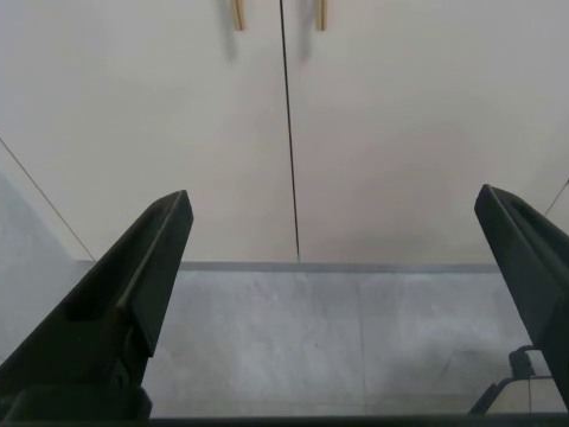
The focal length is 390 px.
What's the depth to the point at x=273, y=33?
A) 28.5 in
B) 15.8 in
B

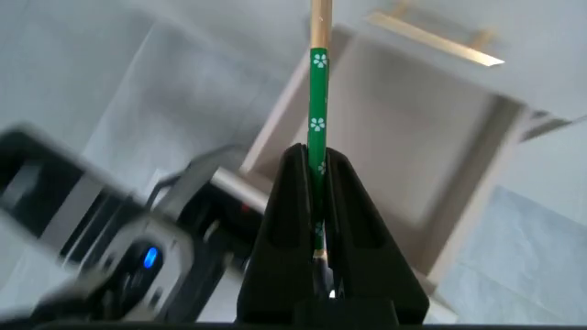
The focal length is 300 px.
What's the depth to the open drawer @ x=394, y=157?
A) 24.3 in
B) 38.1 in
A

